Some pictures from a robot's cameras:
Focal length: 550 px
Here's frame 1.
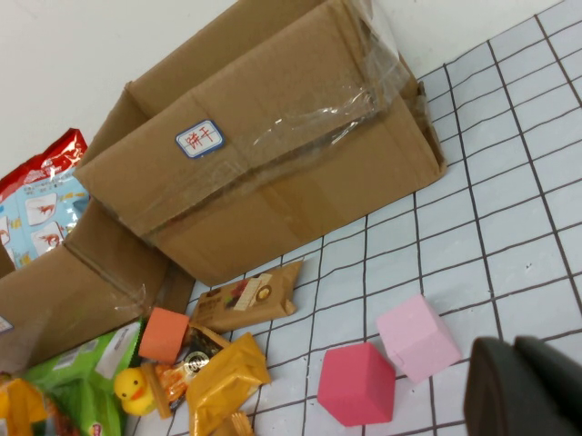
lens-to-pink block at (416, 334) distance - 343 millimeters
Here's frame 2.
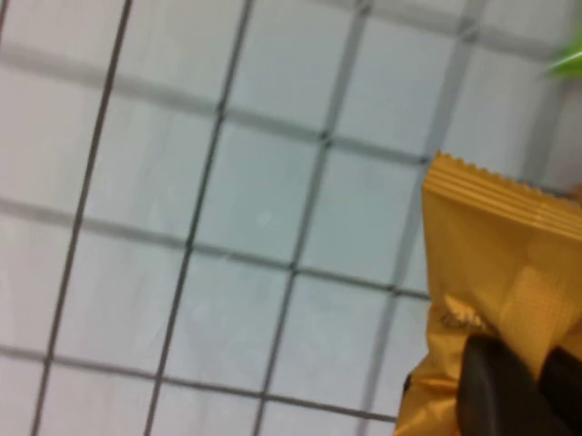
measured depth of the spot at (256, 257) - 220 millimeters
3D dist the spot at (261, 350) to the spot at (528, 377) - 138 millimeters
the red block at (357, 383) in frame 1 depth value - 343 millimeters
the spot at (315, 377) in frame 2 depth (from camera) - 225 millimeters
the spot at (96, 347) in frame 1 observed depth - 535 millimeters
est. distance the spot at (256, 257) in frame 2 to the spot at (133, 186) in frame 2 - 55 millimeters
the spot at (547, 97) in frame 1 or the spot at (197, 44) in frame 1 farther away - the spot at (197, 44) in frame 1
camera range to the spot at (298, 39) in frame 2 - 215 millimeters
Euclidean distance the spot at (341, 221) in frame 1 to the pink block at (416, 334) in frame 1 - 190 millimeters
